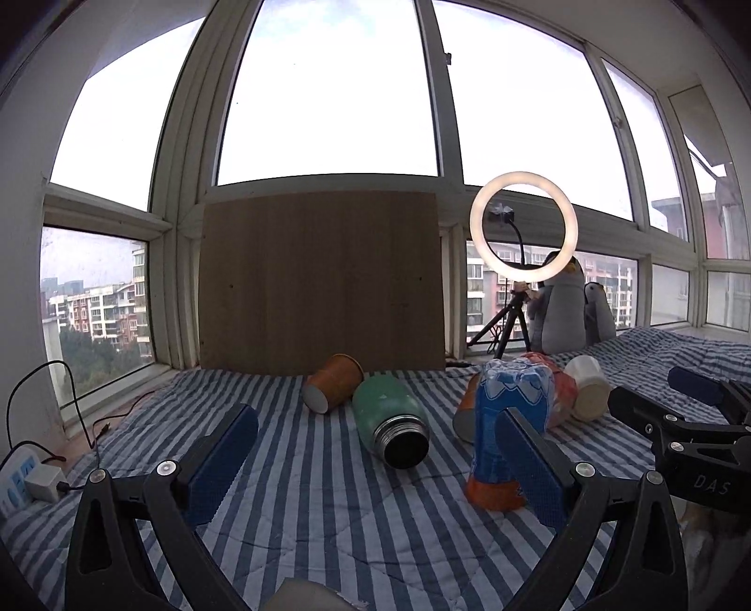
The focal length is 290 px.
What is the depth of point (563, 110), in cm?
68.8
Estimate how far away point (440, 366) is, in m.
0.622
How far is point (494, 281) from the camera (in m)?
0.750
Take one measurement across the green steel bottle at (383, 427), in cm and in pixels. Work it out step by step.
Real size ≈ 7.2 cm
Opposite edges: (364, 444), (417, 401)
Apparent size = √((417 - 364)² + (444 - 401)²) = 68 px
